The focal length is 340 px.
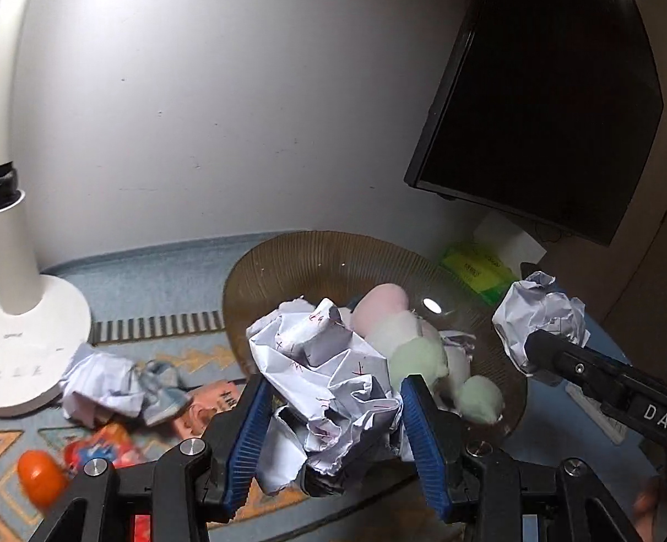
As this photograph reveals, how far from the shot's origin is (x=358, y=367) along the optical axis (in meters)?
0.120

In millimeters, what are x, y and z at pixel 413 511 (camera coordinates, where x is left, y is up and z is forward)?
(-59, -176, 197)

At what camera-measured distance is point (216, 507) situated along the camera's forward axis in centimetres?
5.9

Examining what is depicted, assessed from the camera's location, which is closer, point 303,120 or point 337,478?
point 337,478

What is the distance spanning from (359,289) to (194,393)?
0.219 metres

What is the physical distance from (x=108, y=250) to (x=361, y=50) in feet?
1.121

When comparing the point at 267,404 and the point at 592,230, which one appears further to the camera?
the point at 592,230

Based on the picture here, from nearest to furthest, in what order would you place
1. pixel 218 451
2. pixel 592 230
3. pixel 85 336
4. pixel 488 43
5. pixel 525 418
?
pixel 218 451 → pixel 85 336 → pixel 488 43 → pixel 525 418 → pixel 592 230

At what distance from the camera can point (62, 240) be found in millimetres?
264

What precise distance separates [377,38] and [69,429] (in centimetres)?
45.6

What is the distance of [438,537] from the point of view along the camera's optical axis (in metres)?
0.180

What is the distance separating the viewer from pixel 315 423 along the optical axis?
0.102 m

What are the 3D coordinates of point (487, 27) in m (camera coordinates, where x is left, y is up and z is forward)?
(-0.141, 0.229, 0.230)

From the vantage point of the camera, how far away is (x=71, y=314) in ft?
0.749

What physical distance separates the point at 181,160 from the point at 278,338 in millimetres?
254

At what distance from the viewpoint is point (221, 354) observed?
275mm

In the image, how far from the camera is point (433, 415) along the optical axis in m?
0.090
